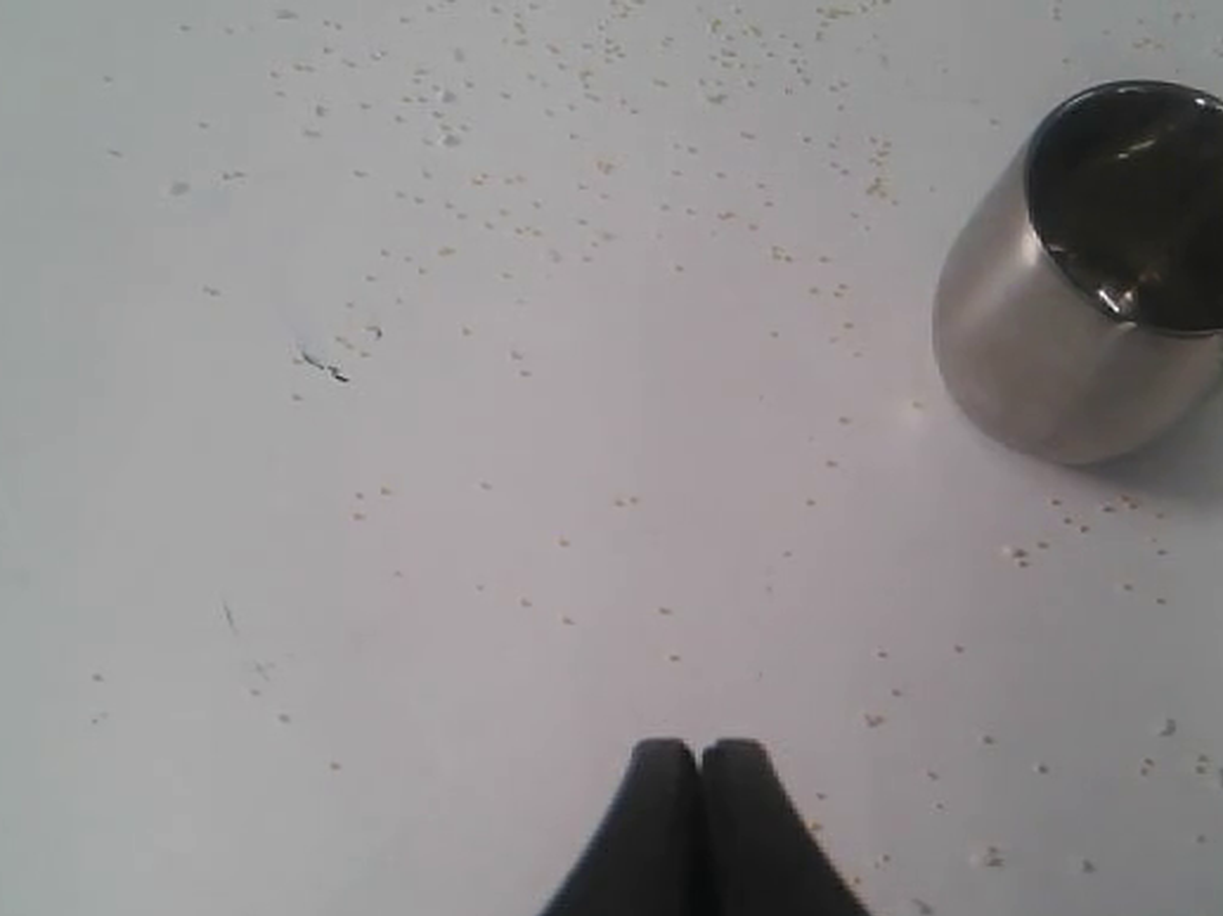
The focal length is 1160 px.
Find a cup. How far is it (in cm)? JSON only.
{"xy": [1127, 266], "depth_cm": 29.9}
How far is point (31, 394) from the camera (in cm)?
29.0
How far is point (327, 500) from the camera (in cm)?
28.7
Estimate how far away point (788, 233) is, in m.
0.331
